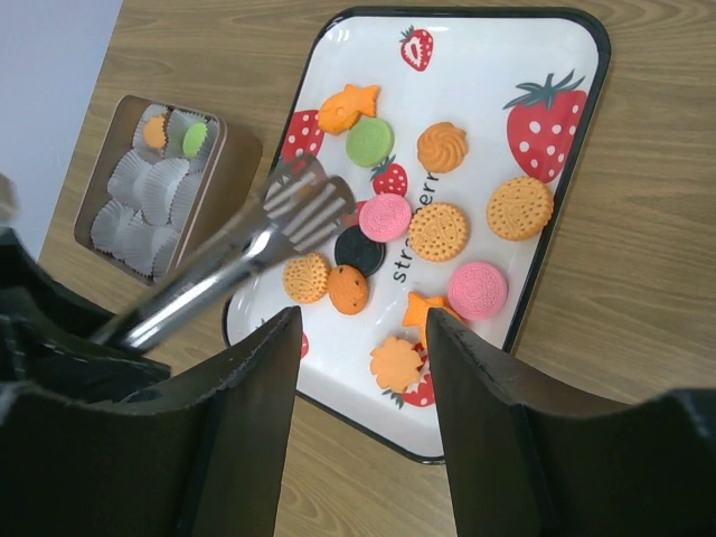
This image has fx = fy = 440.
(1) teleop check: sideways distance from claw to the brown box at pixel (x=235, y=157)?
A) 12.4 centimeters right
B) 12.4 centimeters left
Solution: B)
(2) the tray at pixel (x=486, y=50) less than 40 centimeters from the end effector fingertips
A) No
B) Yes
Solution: B)
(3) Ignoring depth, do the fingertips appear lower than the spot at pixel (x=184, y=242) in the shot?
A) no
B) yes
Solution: B)
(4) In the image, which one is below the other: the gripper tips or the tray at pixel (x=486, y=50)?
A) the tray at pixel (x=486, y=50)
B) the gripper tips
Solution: B)
